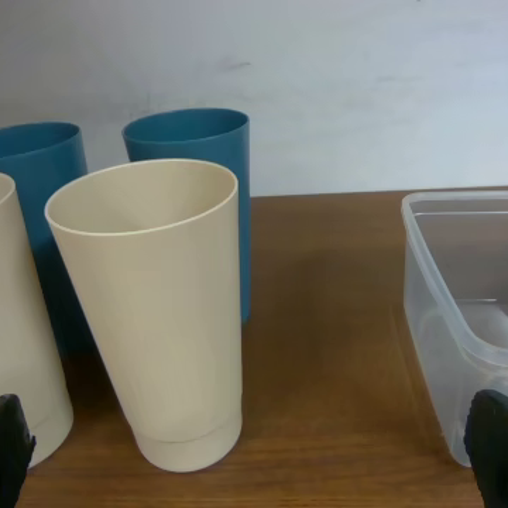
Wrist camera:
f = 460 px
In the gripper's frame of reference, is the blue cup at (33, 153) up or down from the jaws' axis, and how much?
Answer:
up: 0.005m
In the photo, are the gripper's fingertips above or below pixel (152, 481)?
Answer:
above
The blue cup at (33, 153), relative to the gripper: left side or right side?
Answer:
left
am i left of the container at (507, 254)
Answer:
yes
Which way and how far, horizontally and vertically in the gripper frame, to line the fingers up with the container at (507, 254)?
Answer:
right: 0.205m, down: 0.089m
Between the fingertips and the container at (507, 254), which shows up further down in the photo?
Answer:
the fingertips
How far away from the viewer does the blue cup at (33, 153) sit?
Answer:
0.282m
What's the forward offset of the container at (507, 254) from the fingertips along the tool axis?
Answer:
0.260m
